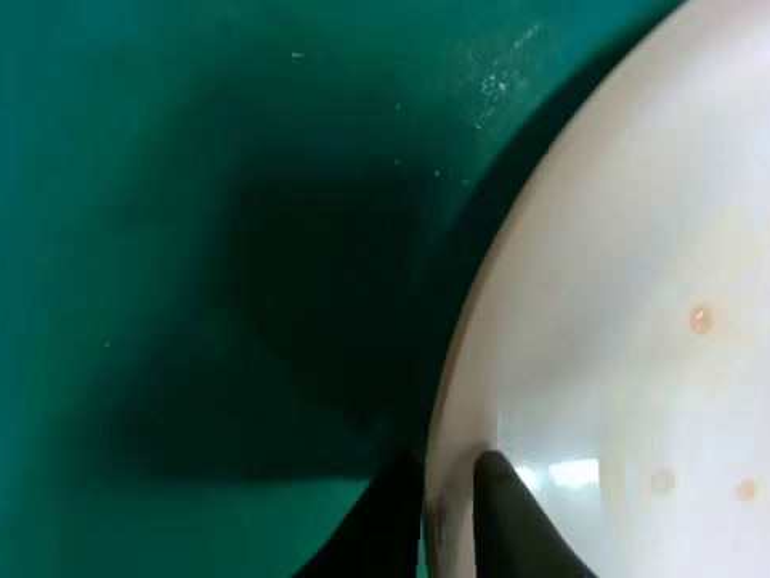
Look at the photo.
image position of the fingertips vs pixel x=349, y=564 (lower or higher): higher
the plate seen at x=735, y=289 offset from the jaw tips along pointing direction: 1.8 centimeters
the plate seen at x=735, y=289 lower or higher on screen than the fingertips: higher
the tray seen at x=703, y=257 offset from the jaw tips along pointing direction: 1.8 centimeters
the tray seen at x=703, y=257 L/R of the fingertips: right
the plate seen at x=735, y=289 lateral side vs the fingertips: right
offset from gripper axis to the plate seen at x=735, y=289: right 5.5 centimeters / up 2.9 centimeters
